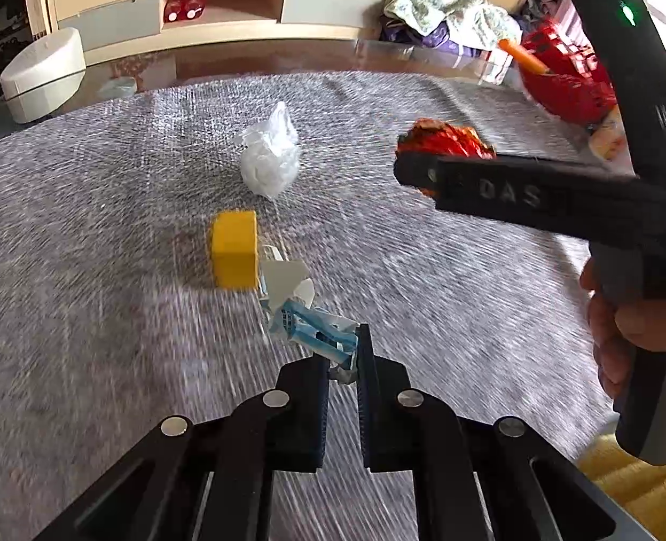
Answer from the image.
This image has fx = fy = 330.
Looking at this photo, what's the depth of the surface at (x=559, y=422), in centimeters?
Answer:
16.1 centimeters
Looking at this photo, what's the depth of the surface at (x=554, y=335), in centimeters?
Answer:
19.4 centimeters
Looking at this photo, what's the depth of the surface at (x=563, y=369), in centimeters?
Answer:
18.1 centimeters
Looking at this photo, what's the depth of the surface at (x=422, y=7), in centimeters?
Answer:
109.3 centimeters
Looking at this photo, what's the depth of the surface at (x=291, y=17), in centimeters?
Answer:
107.6 centimeters
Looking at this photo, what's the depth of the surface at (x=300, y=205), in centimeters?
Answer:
20.8 centimeters
